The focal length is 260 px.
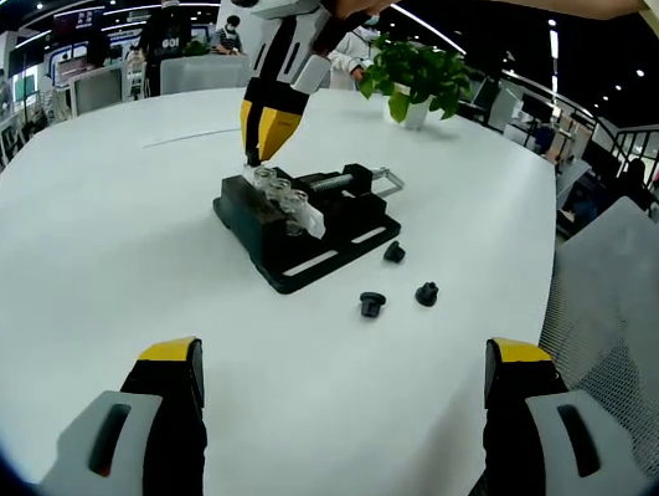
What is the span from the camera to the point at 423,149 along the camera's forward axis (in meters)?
0.571

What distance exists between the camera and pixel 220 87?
3.454ft

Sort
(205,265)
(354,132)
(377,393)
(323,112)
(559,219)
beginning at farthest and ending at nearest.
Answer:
(559,219)
(323,112)
(354,132)
(205,265)
(377,393)

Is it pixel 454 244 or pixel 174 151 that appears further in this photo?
pixel 174 151

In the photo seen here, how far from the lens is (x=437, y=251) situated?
0.260 metres

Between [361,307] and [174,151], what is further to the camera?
[174,151]

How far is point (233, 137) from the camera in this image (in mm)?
437

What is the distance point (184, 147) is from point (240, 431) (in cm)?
43.1

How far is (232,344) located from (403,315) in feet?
0.412

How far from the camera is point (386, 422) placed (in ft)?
0.411

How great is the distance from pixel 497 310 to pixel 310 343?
0.571ft

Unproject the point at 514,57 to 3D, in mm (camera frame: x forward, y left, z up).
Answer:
(3317, -3872, 3913)

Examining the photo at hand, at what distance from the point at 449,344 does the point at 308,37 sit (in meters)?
0.248

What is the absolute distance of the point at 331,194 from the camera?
0.264m

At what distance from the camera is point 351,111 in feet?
2.637

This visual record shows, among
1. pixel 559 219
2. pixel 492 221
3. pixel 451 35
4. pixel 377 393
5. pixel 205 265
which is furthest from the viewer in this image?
pixel 451 35

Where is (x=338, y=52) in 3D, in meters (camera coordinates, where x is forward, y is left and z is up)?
(1.362, -0.045, 1.268)

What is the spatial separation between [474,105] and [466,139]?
3.950ft

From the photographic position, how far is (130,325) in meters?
0.139

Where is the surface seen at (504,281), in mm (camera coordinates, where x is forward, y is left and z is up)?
(238, -190, -40)

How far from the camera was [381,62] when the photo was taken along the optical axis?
646 millimetres

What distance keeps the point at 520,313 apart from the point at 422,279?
0.113 m

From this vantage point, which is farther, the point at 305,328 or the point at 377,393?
the point at 305,328
